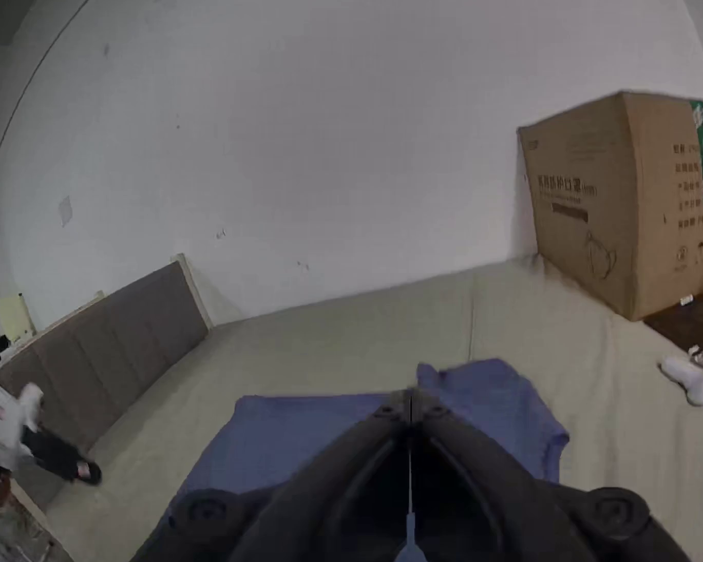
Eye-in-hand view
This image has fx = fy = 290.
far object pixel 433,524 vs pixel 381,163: Pixel 381,163
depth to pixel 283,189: 1.09 metres
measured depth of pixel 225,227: 1.19 metres
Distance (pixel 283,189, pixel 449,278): 0.72 metres
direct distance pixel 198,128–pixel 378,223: 0.90 metres
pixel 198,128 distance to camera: 1.06 metres
